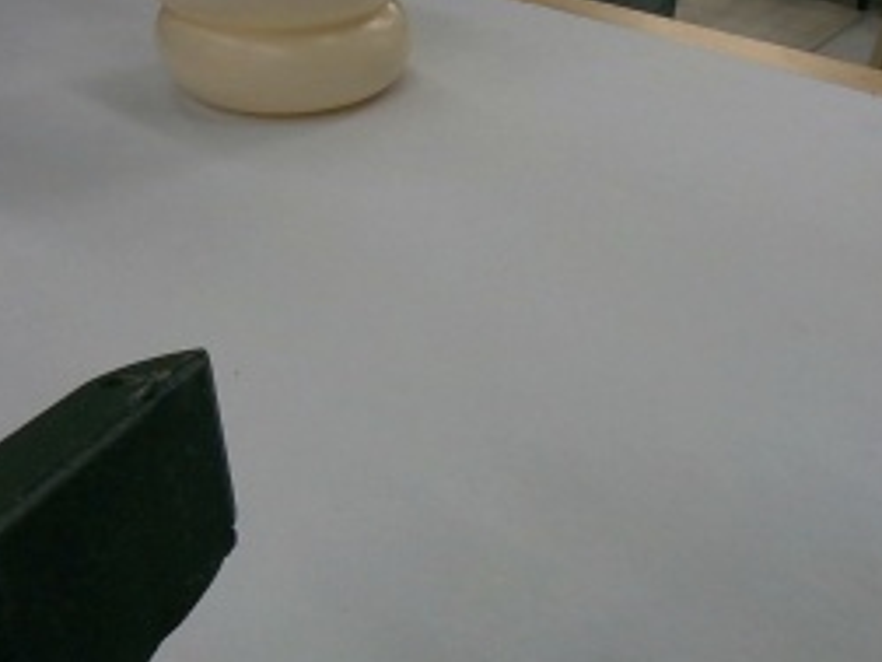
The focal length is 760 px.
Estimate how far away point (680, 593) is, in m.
0.149
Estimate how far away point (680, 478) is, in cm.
17.1
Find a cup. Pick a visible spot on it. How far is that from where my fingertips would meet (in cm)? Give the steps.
Where the fingertips would meet: pixel (608, 446), depth ~ 11.2 cm
Cup: pixel (278, 29), depth ~ 28.0 cm
Ahead = object depth - fingertip depth = 28.0 - 11.2 = 16.8 cm
Right of the fingertips ~ -10.9 cm
Down from the fingertips ~ -14.2 cm
Distance = sqrt(ahead**2 + right**2 + down**2) = sqrt(16.8**2 + (-10.9)**2 + (-14.2)**2) = 24.5 cm
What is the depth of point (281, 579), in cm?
14.7
